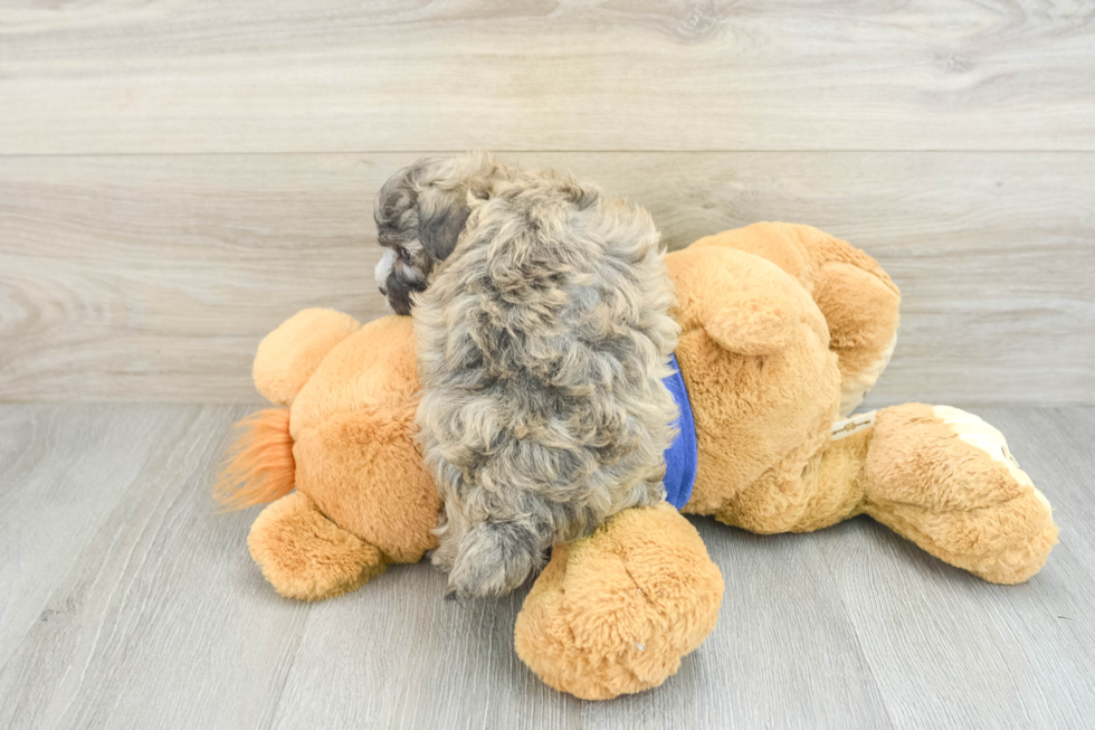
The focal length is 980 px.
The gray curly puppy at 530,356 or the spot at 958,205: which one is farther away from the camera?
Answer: The spot at 958,205 is the more distant one.
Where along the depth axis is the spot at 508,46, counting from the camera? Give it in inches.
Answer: That's 29.1 in.
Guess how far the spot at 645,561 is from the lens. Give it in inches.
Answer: Close to 22.8 in.
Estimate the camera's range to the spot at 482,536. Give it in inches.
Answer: The spot at 482,536 sits about 22.2 in away.
